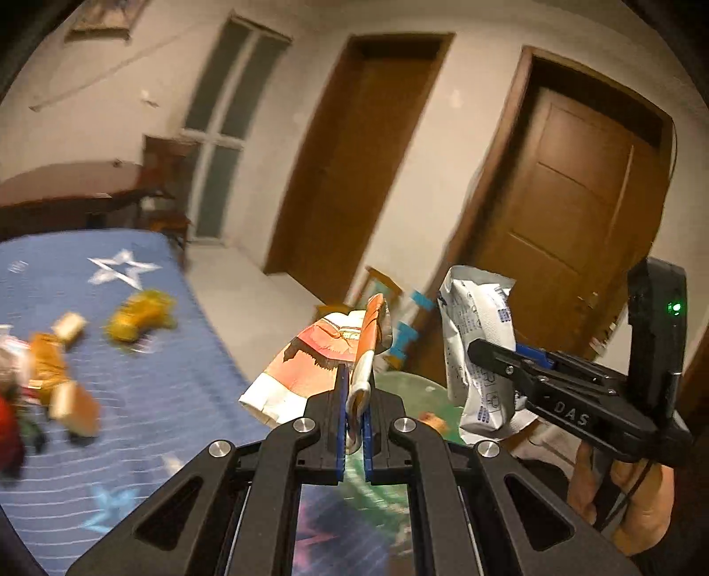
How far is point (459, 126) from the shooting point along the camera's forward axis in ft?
4.19

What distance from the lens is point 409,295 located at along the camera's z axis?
1.63 meters

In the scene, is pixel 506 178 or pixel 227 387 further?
pixel 506 178

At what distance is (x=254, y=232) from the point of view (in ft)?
8.68

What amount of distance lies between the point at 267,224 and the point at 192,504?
2.69 m

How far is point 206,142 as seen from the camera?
2.04m

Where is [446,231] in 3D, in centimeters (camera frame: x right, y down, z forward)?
(52.4, -39.4, 144.5)

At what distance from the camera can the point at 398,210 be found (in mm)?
1618

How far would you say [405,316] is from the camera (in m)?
1.66

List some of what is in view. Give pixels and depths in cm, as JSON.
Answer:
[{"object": "yellow wrapper", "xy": [138, 314], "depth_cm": 31.3}, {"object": "blue star-patterned table", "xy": [155, 390], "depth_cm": 26.6}]

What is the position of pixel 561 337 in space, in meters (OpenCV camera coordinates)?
(1.249, 0.221, 1.272)

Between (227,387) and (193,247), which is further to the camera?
(193,247)

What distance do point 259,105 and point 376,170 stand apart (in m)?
1.58

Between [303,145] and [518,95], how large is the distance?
1.74 m

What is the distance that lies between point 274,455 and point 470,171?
63.07 inches

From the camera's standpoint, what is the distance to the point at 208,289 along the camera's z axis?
6.601ft

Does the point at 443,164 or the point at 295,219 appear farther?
the point at 295,219

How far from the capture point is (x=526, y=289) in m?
1.39
